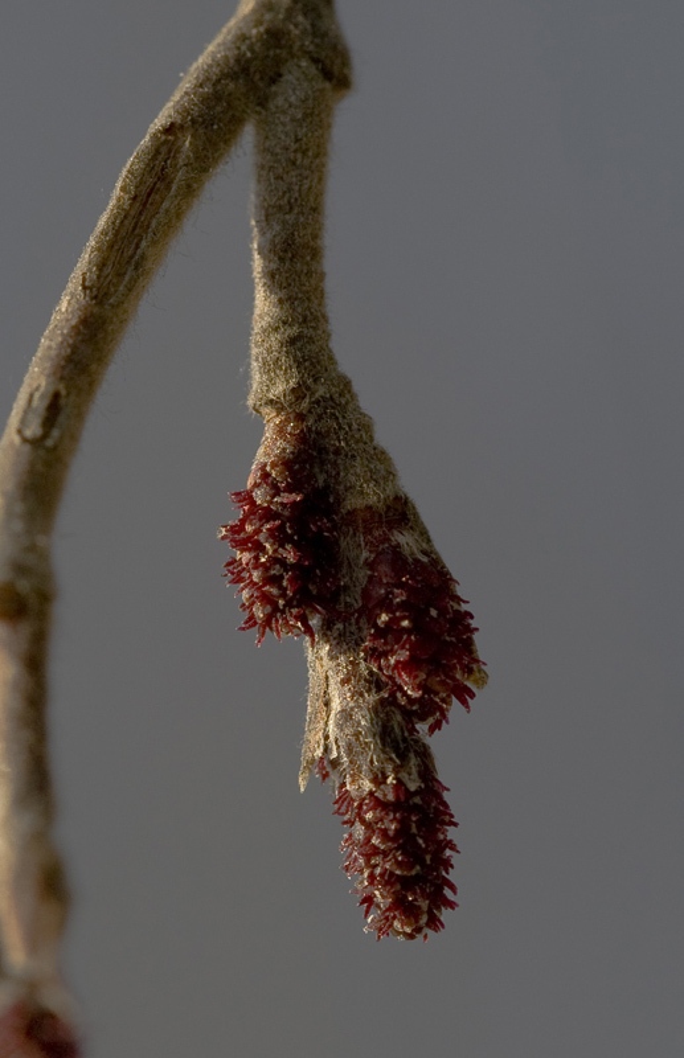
the alnus incana specimen at x=347, y=548 z-depth: 0.029 metres
pixel x=400, y=623 range from camera: 0.028 metres
camera depth of the red catkin at x=283, y=538: 0.028 metres
estimated depth of pixel x=187, y=160: 0.030 metres
pixel x=389, y=753 depth (from camera): 0.028 metres
camera depth of pixel x=29, y=628: 0.023 metres
